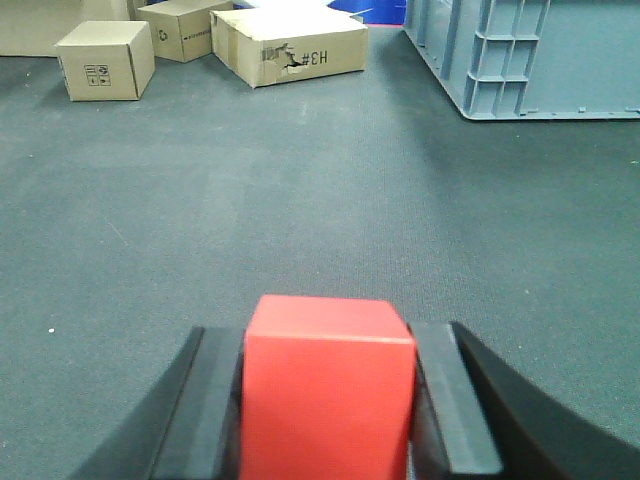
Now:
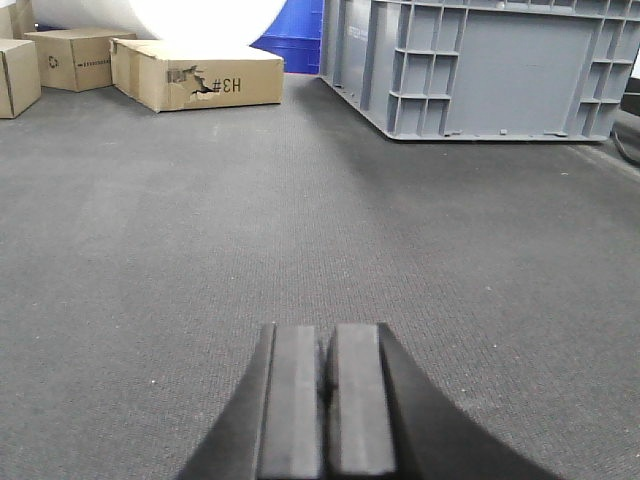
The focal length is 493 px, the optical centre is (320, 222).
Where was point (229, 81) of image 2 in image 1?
[317, 54]
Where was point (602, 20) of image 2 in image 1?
out of view
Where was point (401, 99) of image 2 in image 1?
[478, 82]
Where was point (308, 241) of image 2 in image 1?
[379, 238]
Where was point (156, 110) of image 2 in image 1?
[252, 86]
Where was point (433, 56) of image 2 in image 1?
[512, 41]
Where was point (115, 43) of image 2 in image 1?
[215, 16]
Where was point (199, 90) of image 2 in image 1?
[290, 64]
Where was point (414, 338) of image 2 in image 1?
hidden
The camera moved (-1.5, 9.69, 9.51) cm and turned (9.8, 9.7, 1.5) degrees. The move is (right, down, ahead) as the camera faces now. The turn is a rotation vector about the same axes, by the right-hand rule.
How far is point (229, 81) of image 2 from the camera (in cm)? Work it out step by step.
Same point in image 1: (317, 54)
Lens distortion: small
With the camera's turn undone = (317, 54) rotated by (-9.8, -9.7, -1.5) degrees = (231, 143)
Shift in y = 143 - 81 = 62 px
Pixels from centre = 143 - 222 = -79 px
Depth = (focal length · move down - pixels from centre · move ahead) / shift = (493 · 9.69 - (-79) · 9.51) / 62 = (4777.17 - (-751.29)) / 62 = 5528.46 / 62 = 89.2 cm
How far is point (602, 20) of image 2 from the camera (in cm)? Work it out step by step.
Same point in image 1: out of view, so can't triangulate
Depth ≈ 71.6 cm
